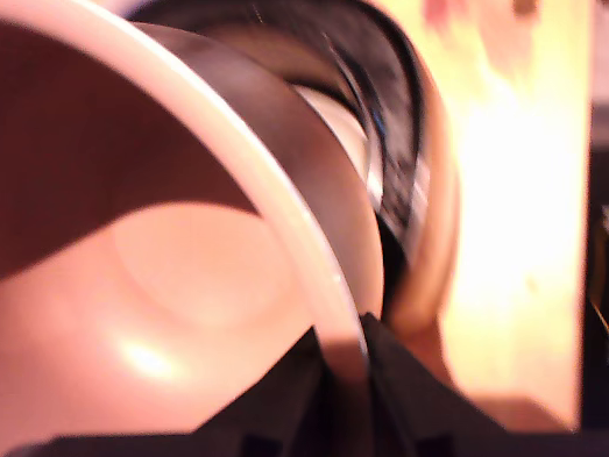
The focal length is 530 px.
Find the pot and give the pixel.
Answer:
(122, 244)

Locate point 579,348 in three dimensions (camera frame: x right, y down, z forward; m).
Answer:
(0.201, 0.088, 0.384)

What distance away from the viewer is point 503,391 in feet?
1.30

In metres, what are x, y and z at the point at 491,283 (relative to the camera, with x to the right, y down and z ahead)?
(0.145, 0.042, 0.405)

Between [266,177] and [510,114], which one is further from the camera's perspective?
[510,114]

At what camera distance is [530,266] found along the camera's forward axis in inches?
15.56

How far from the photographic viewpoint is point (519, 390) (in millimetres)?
392

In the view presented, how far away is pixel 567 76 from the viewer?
401 mm

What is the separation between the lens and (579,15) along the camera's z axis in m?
0.40

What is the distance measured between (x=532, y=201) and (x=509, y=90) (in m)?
0.09

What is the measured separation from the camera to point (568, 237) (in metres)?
0.39

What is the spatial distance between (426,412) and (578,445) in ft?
0.10

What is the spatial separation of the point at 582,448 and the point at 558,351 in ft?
1.22

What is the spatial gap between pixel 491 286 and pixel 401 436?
0.35 m

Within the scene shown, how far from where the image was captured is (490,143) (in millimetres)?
413

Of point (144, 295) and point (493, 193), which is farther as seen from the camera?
point (493, 193)

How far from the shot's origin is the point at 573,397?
0.38 meters

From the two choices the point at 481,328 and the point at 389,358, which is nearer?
the point at 389,358
